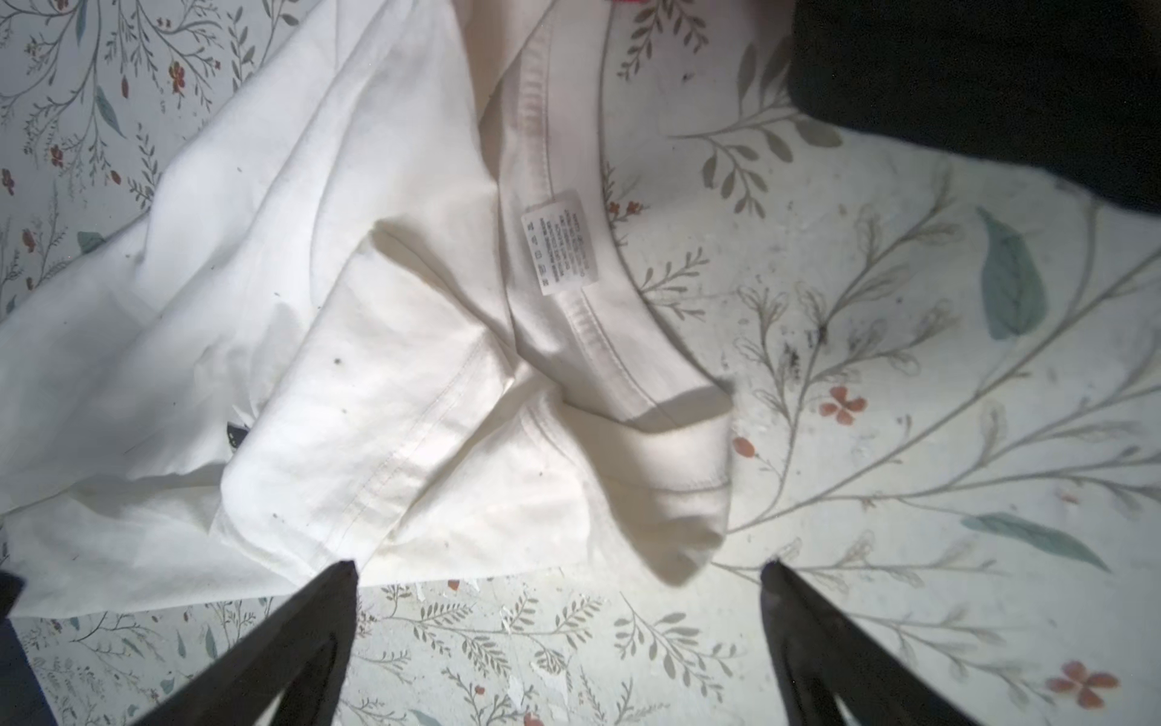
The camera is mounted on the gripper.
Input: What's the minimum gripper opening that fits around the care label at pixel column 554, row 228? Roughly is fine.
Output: About 1 in across.
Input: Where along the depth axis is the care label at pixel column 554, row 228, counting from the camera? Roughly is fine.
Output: Roughly 6 in.
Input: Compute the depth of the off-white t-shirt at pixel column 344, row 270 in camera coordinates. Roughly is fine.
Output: Roughly 7 in from the viewpoint.
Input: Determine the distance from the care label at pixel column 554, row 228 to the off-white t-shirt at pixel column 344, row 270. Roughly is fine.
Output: 3 in or so.
